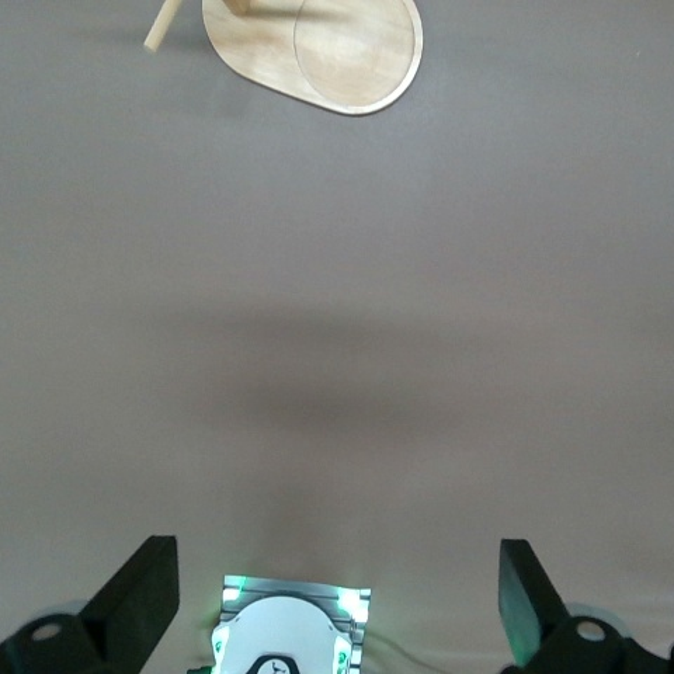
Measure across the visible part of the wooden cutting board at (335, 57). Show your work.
Actual size ≈ 20.1 cm
Opposite edges: (221, 57), (420, 57)
Size in the image = 420 − 221 = 199 px
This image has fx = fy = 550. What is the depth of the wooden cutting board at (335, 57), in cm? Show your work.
Depth = focal length × actual size ÷ size in the image = 550 × 20.1 ÷ 199 = 55.6 cm
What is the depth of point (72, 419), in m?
0.655
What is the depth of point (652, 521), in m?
0.715
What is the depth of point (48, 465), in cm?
67.2
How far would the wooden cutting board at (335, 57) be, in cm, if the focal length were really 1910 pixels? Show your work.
Depth = focal length × actual size ÷ size in the image = 1910 × 20.1 ÷ 199 = 192.9 cm
